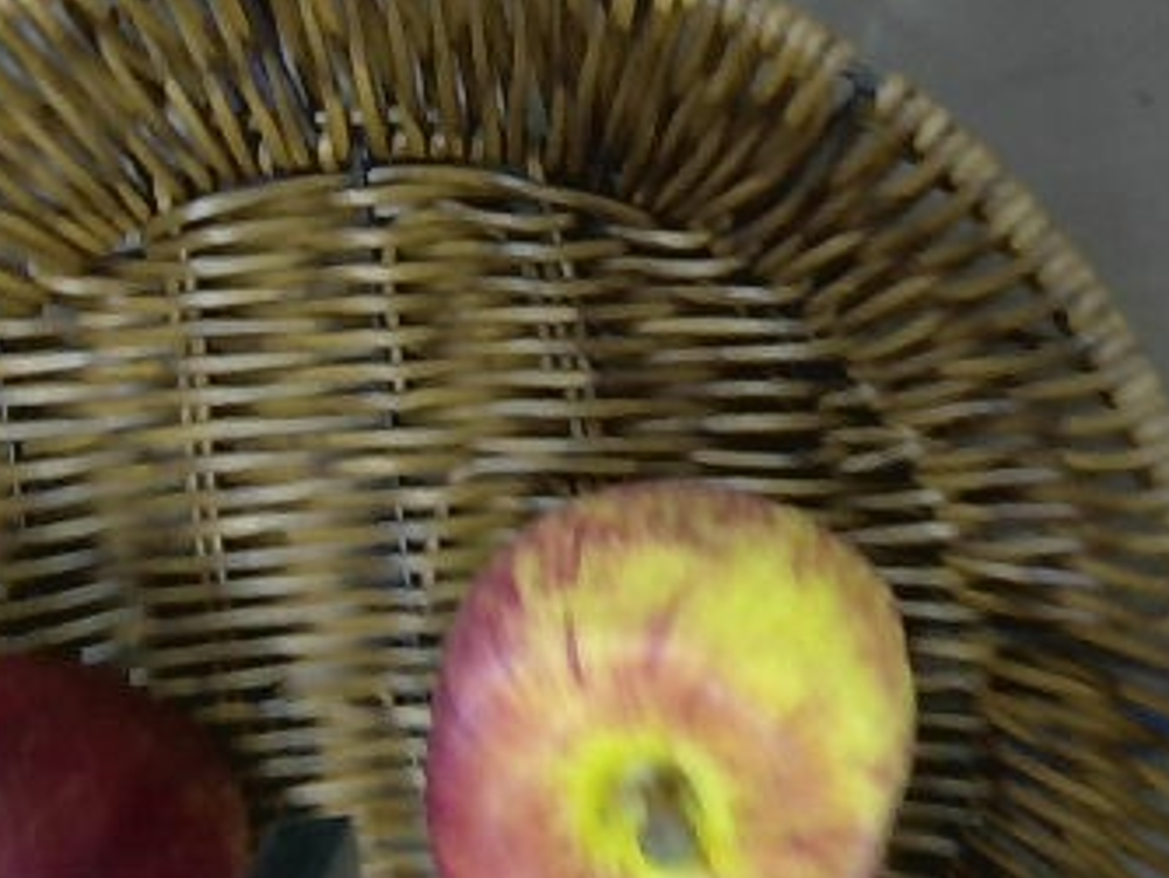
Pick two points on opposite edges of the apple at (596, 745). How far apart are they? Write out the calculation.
True size ≈ 6.6 cm
Endpoints: (431, 713), (894, 805)
Size in pixels = √((894 − 431)² + (805 − 713)²) = 472 px
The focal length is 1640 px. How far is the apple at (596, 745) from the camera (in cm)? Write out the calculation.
Distance = focal length × true size ÷ size in pixels = 1640 × 6.6 ÷ 472 = 22.9 cm
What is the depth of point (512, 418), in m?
0.28
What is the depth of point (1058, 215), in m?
0.27
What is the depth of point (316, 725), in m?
0.28
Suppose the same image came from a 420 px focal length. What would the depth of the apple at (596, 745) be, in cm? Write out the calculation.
Distance = focal length × true size ÷ size in pixels = 420 × 6.6 ÷ 472 = 5.9 cm
